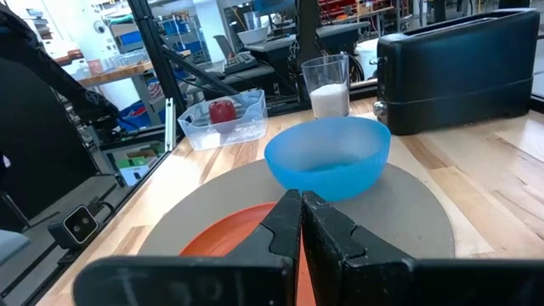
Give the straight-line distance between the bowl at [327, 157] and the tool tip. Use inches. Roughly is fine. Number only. 14
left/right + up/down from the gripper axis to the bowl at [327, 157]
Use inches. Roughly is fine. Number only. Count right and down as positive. [3, 4]
